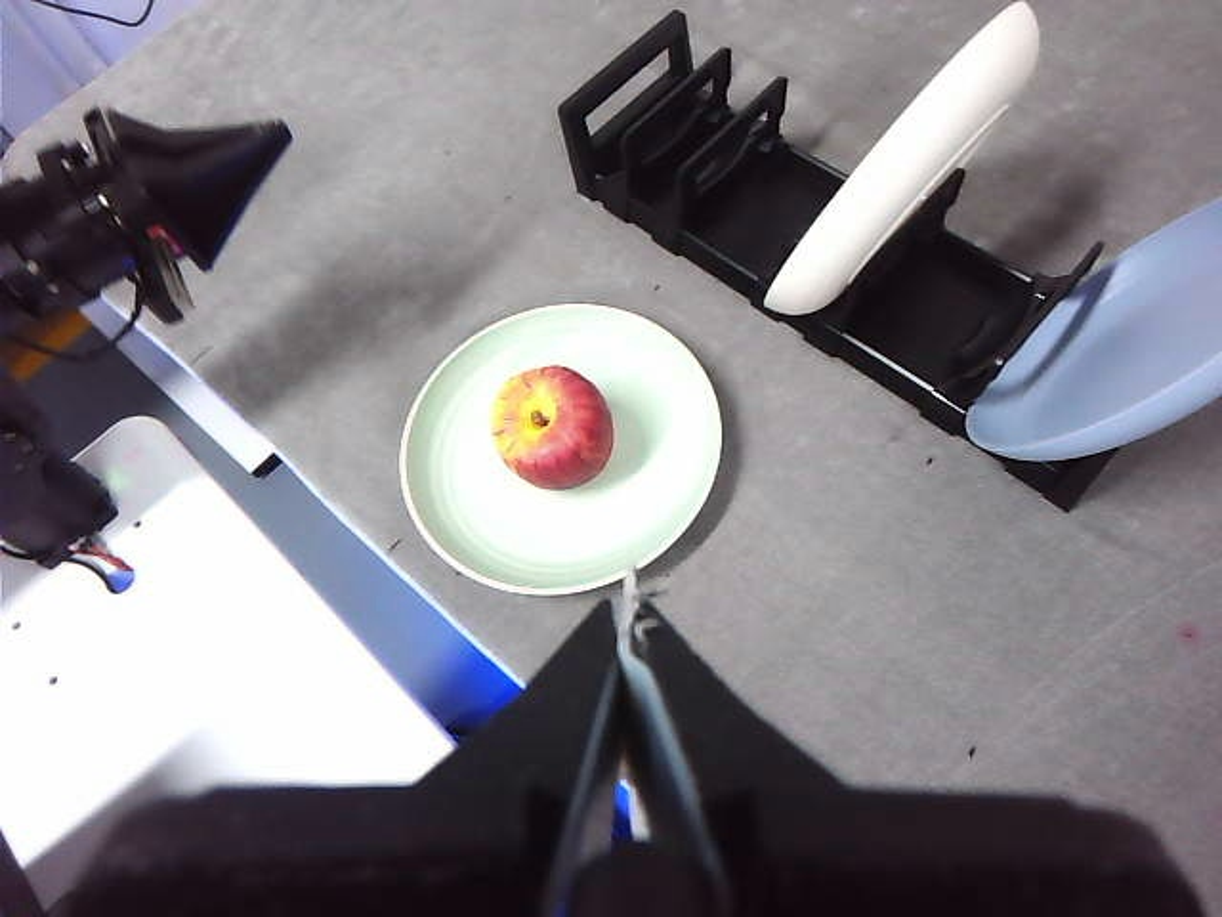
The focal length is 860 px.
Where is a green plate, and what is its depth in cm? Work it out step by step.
Position in the image: (520, 535)
Edge pixels: (449, 561), (673, 337)
Size in the image = √((673 - 449)² + (561 - 337)²) = 317 px
Physical size ≈ 19.8 cm
Depth = focal length × physical size / size in the image = 860 × 19.8 / 317 = 53.7 cm
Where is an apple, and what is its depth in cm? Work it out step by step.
Position in the image: (554, 430)
Edge pixels: (540, 367), (564, 487)
Size in the image = √((564 - 540)² + (487 - 367)²) = 122 px
Physical size ≈ 7.0 cm
Depth = focal length × physical size / size in the image = 860 × 7.0 / 122 = 49.3 cm
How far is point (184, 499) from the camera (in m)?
0.562
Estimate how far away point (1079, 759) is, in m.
0.432
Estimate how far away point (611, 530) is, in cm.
51.0
